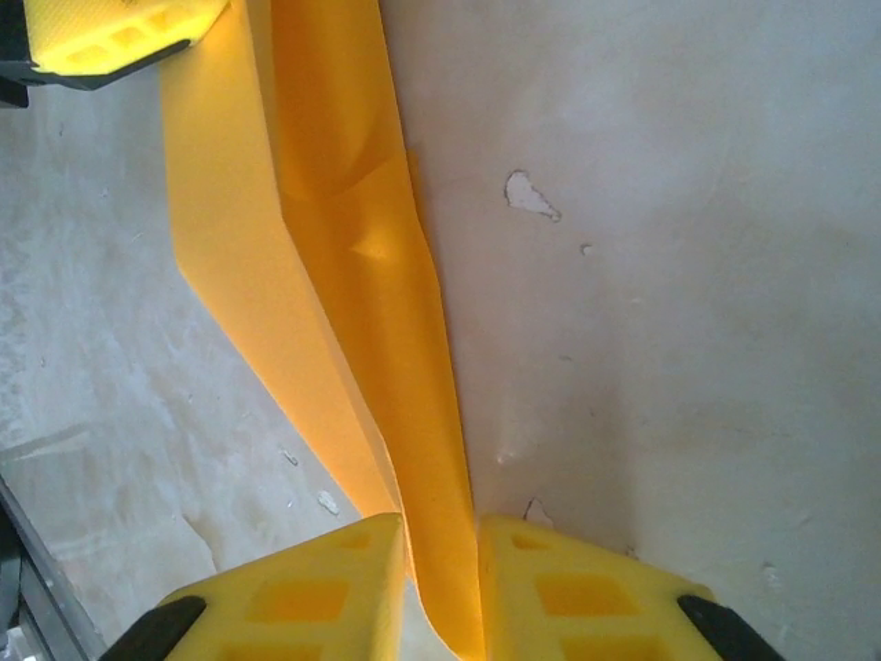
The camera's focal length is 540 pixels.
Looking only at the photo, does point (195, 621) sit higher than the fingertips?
No.
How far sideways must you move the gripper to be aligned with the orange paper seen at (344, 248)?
Looks like 20 mm left.
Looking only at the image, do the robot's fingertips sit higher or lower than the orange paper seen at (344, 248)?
The robot's fingertips are lower in the image.
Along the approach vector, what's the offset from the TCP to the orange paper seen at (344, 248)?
40 mm.
